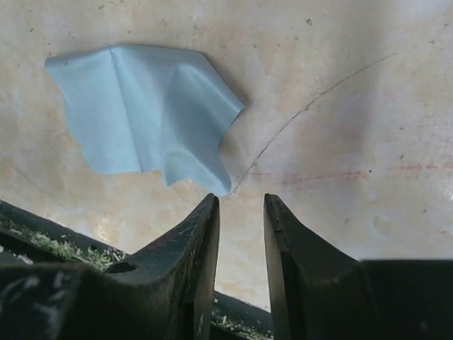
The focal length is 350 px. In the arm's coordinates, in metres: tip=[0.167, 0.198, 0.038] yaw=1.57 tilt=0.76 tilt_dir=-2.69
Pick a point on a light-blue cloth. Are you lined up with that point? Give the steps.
Light-blue cloth: pixel (149, 108)
Where the gripper would land if lowered straight down: (266, 181)
Error right in the picture ≈ -0.059 m
Error up in the picture ≈ 0.036 m
Picture right, in the arm's axes = (cos(yaw), sin(yaw)) = (cos(1.57), sin(1.57)) = (0.001, 1.000)
Picture up, in the arm's axes = (-sin(yaw), cos(yaw)) = (-1.000, 0.001)
Move = error right × picture right + error up × picture up = -0.059 × (0.001, 1.000) + 0.036 × (-1.000, 0.001) = (-0.036, -0.059) m
Goal = tip + move = (0.167, 0.198) + (-0.036, -0.059) = (0.131, 0.139) m
Length of the move = √((-0.036)² + (-0.059)²) = 0.069 m
Lined up (within 0.02 m)? 0.069 ≥ 0.02, so no
